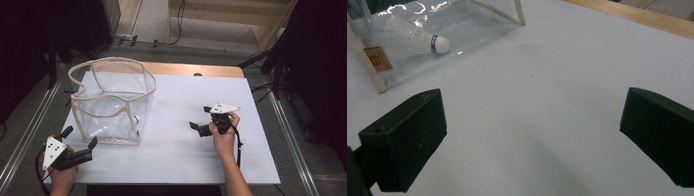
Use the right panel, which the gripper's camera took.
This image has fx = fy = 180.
[request] Tell me the width of the small brown tag @ (378, 59) in the real world. [centimeters]
[reply] 1.8 centimeters
[request] What's the camera's distance to the small brown tag @ (378, 59)? [centimeters]
[reply] 21.5 centimeters
